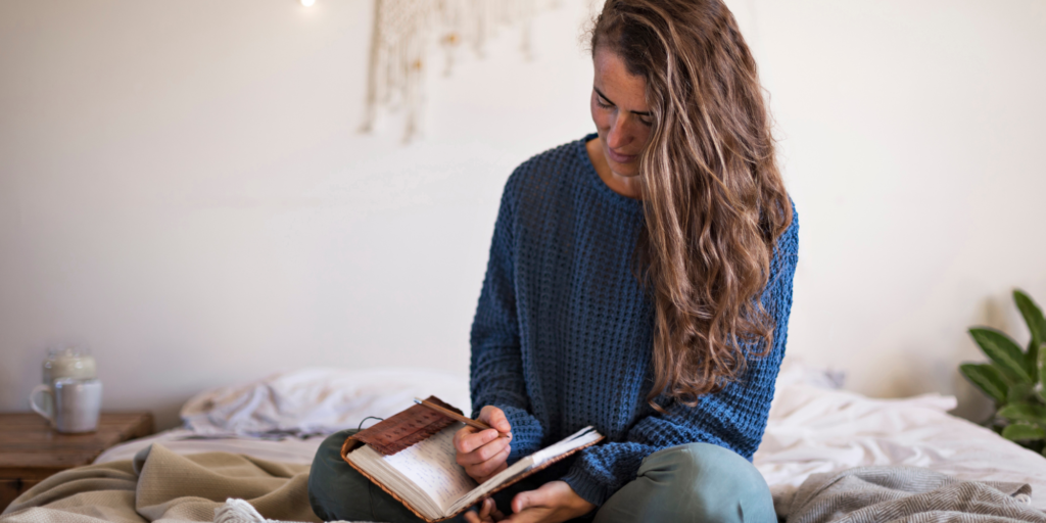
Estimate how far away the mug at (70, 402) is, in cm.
177.9
